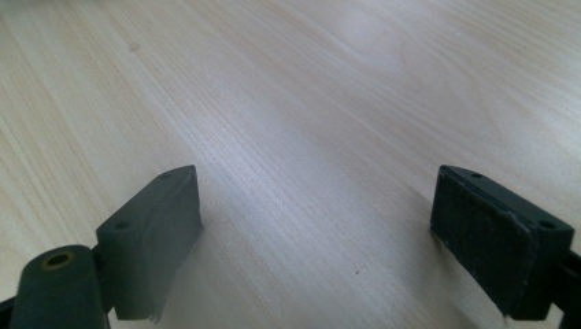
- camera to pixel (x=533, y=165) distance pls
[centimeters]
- 11 cm
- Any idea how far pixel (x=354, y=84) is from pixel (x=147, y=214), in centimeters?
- 10 cm
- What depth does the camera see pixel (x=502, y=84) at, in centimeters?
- 13 cm
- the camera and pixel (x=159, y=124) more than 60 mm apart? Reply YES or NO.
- YES
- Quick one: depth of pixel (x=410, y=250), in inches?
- 4 in
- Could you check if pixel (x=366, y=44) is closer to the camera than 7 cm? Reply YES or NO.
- NO
